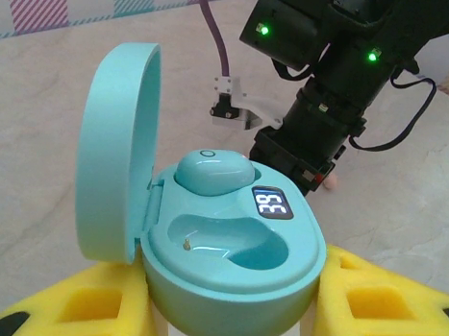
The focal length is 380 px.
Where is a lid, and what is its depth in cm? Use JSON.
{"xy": [117, 140], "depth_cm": 5.5}
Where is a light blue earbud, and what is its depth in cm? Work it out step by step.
Pixel: (210, 174)
Endpoints: (175, 173), (255, 173)
Apparent size = 255 - 175 = 80 px
Real size ≈ 2.1 cm
Depth = focal length × real size / apparent size = 380 × 2.1 / 80 = 10.0 cm
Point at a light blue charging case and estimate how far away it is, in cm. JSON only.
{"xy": [227, 232], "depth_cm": 8.2}
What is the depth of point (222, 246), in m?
0.080
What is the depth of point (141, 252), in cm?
7.3
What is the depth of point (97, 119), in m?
0.055
